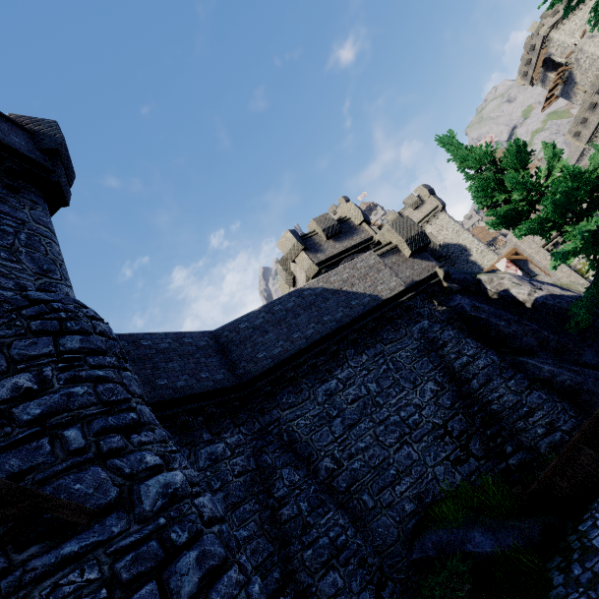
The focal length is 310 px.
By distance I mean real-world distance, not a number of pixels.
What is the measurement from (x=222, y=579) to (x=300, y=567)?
5377 millimetres

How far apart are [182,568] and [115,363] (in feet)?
12.2

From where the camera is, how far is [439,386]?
12196 mm

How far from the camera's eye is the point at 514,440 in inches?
421

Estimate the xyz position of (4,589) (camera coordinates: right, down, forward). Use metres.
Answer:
(-2.91, 2.87, 3.19)

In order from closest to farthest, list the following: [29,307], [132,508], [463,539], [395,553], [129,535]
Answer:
[129,535] < [132,508] < [29,307] < [463,539] < [395,553]

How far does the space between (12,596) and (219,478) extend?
20.6 ft

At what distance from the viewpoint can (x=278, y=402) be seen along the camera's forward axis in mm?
11541

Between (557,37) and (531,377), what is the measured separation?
222ft

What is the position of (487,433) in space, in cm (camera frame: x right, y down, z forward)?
(669, 474, 1112)

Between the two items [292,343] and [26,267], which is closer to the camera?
[26,267]

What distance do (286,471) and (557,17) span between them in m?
76.8

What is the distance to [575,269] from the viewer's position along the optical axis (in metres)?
26.0

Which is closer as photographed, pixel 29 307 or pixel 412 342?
pixel 29 307

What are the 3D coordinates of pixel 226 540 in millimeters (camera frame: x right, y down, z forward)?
(-1061, 3539, 4683)

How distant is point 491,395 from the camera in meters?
11.2

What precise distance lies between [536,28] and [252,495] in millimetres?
76122

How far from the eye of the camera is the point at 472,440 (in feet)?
36.7

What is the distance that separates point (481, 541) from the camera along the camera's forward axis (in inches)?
326

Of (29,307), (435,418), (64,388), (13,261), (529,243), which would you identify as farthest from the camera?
(529,243)

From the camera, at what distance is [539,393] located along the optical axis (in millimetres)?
10581

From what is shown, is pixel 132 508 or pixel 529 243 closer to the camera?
pixel 132 508

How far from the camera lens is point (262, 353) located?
12220 mm
